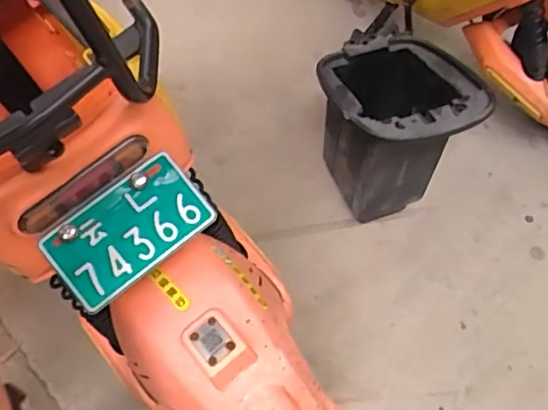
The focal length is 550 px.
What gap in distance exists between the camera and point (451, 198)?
1173 millimetres

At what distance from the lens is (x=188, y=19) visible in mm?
1611

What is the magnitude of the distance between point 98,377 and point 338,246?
1.724 ft

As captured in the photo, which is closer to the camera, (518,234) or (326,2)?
(518,234)

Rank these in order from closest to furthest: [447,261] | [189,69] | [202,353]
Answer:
[202,353]
[447,261]
[189,69]

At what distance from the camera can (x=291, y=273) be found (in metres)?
1.109

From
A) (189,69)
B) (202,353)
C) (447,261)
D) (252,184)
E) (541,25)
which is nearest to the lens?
(202,353)

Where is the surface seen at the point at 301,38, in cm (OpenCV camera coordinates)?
(7.5, -45.0, 149.0)

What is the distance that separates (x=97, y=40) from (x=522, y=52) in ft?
2.843

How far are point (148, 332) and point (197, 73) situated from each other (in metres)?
0.974

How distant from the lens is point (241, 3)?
165.9cm

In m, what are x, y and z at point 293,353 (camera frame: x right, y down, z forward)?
(0.024, 0.181, 0.675)

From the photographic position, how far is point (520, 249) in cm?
111.5

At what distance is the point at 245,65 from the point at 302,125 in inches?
11.48

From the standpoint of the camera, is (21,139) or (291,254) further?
(291,254)

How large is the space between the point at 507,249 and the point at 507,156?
9.28 inches

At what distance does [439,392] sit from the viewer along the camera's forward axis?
38.19 inches

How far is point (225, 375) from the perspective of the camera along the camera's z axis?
2.014 feet

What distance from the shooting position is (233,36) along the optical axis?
1575mm

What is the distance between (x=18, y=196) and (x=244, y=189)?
2.495 feet

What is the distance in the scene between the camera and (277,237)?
1.169m

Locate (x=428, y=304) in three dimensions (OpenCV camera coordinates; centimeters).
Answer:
(29.6, 19.1, 105.7)

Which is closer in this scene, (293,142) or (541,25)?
(541,25)
